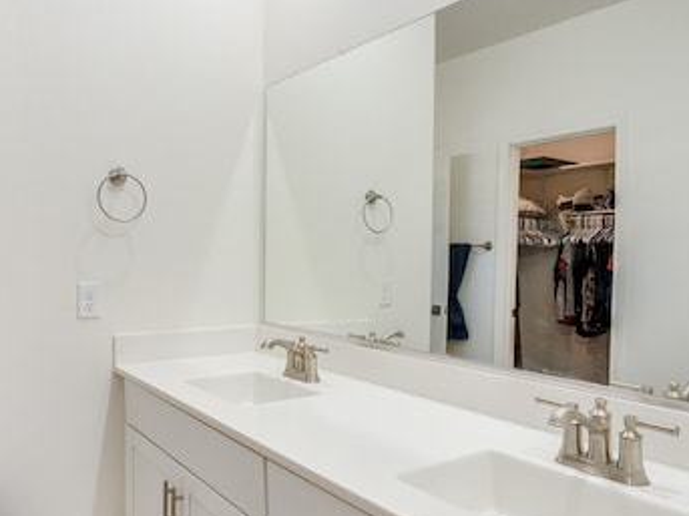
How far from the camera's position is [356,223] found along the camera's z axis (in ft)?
6.27

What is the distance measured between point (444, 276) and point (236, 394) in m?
0.77

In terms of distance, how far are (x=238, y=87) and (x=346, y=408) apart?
4.28 feet

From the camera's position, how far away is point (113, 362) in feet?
5.86

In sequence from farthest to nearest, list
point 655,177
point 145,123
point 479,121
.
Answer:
1. point 145,123
2. point 479,121
3. point 655,177

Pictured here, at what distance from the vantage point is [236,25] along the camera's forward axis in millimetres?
2113

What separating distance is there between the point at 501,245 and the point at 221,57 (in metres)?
1.27

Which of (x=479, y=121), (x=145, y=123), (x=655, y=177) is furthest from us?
(x=145, y=123)

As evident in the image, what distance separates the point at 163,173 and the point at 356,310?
2.70ft

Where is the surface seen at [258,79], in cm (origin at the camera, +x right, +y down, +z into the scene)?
(-35, -70, 218)

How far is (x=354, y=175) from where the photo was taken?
1936 mm

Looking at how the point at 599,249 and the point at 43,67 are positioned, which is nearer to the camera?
the point at 599,249

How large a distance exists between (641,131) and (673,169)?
0.10 metres

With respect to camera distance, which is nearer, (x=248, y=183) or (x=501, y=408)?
(x=501, y=408)

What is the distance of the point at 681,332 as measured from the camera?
1.20m

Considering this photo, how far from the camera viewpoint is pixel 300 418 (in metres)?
1.33

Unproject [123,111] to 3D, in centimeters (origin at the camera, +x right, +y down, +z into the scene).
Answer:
(-76, -50, 181)

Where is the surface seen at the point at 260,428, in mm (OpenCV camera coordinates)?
(-191, 370, 1211)

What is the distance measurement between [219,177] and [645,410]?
4.89 feet

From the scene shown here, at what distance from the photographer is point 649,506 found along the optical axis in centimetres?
99

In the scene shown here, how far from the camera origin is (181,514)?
143 cm

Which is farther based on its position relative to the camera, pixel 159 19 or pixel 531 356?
pixel 159 19

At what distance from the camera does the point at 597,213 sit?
4.26 feet
